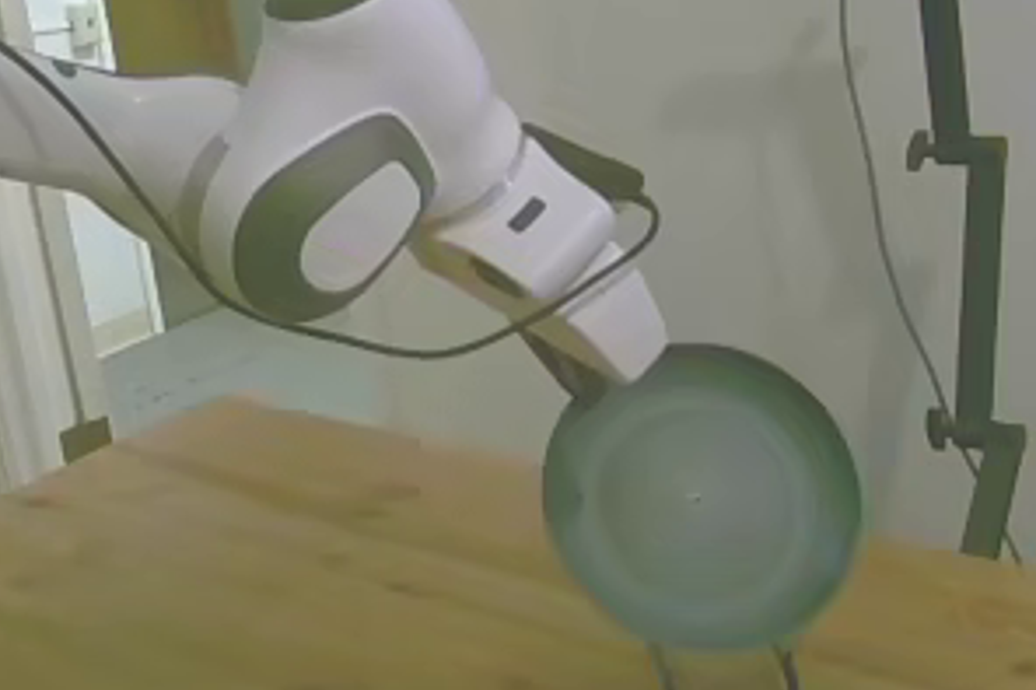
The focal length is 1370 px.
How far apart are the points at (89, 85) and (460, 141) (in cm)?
18.3
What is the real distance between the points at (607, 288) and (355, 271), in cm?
13.7
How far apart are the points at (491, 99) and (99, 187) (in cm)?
20.2
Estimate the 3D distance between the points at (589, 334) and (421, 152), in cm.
13.1
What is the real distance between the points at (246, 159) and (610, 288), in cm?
19.9
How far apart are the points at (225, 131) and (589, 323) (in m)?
0.205
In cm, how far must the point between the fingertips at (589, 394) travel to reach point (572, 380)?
4.2
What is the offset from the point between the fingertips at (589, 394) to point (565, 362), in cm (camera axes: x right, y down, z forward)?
-2.1, -2.4, -5.2
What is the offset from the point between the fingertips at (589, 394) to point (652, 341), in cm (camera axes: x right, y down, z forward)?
1.5, -4.3, -14.4
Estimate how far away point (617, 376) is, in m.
0.712
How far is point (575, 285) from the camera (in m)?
0.692
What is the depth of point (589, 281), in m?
0.692
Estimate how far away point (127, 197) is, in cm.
69.0
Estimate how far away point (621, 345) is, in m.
0.704
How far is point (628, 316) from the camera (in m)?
0.702
